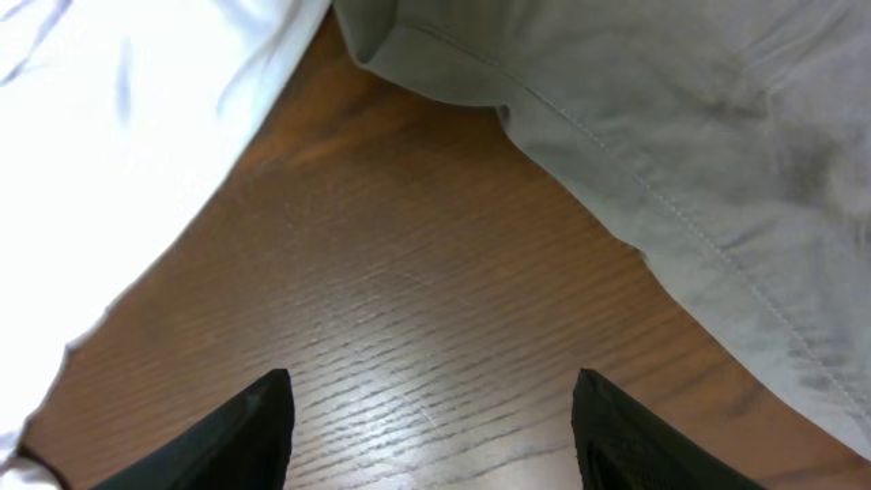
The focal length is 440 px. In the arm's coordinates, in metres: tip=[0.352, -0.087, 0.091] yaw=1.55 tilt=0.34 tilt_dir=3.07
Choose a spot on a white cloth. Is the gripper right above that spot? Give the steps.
White cloth: at (138, 100)
Going straight down, the gripper lands at: (428, 300)
Offset right in the picture: about -0.122 m
Offset up in the picture: about 0.085 m
Picture right, in the arm's axes = (cos(yaw), sin(yaw)) = (cos(1.55), sin(1.55)) = (0.021, 1.000)
Picture up, in the arm's axes = (-sin(yaw), cos(yaw)) = (-1.000, 0.021)
Move = offset right * picture right + offset up * picture up = -0.122 * (0.021, 1.000) + 0.085 * (-1.000, 0.021) = (-0.088, -0.120) m
Target = tip + move = (0.352, -0.087) + (-0.088, -0.120) = (0.264, -0.207) m
Distance to move = sqrt((-0.088)^2 + (-0.120)^2) = 0.149 m
Lined up (within 0.02 m)? 0.149 >= 0.02, so no
